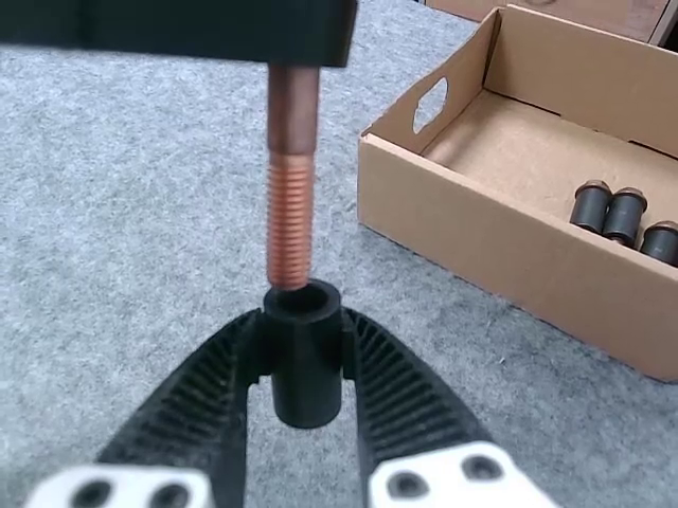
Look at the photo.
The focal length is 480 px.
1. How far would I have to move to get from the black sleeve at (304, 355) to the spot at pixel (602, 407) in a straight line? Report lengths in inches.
6.7 in.
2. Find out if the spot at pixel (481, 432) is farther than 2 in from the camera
Yes.
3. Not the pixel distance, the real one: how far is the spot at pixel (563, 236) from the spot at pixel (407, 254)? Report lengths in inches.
3.6 in.
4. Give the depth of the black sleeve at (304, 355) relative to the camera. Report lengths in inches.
4.7 in.
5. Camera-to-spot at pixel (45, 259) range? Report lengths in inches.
11.1 in.
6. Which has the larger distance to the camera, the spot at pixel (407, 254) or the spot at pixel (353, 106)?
The spot at pixel (353, 106).
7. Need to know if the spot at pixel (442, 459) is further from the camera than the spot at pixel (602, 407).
No.
